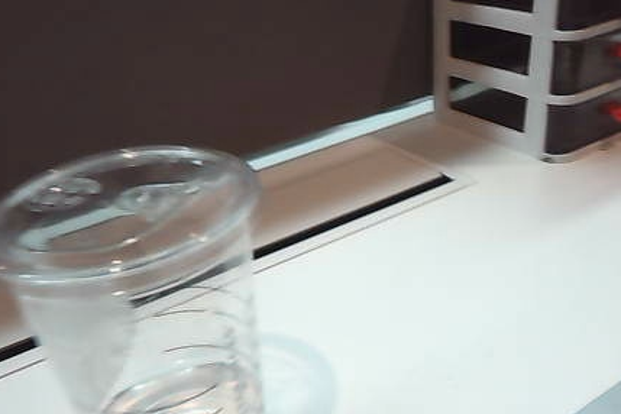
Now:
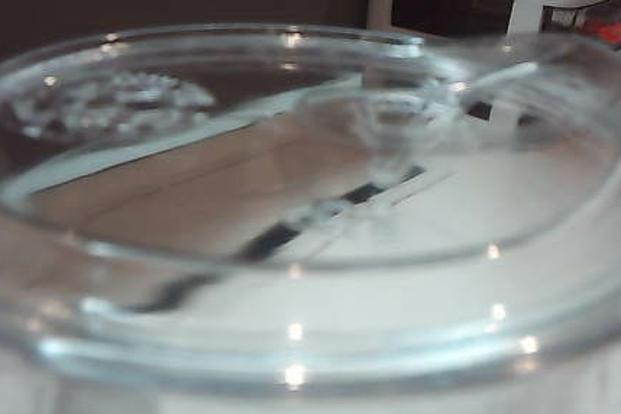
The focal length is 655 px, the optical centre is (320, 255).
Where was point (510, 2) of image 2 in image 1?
[528, 38]
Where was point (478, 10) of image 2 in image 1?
[511, 44]
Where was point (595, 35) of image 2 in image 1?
[618, 56]
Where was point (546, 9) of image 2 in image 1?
[555, 43]
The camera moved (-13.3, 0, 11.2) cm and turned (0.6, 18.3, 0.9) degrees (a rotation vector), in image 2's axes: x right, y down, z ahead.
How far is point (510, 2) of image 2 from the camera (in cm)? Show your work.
Match in image 1: (528, 38)
Lens distortion: small
With the camera's turn undone = (528, 38) rotated by (-0.6, -18.3, -0.9) degrees = (309, 54)
Shift in x = 309 - 510 = -201 px
Pixels from centre = 309 - 320 = -11 px
Depth = (focal length * move right - pixels from centre * move ahead) / shift = (655 * (-13.3) - (-11) * 11.2) / (-201) = (-8711.5 - (-123.2)) / (-201) = -8588.3 / (-201) = 42.7 cm
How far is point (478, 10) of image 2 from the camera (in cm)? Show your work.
Match in image 1: (511, 44)
Lens distortion: small
With the camera's turn undone = (511, 44) rotated by (-0.6, -18.3, -0.9) degrees = (293, 58)
Shift in x = 293 - 478 = -185 px
Pixels from centre = 293 - 320 = -27 px
Depth = (focal length * move right - pixels from centre * move ahead) / shift = (655 * (-13.3) - (-27) * 11.2) / (-185) = (-8711.5 - (-302.4)) / (-185) = -8409.1 / (-185) = 45.5 cm
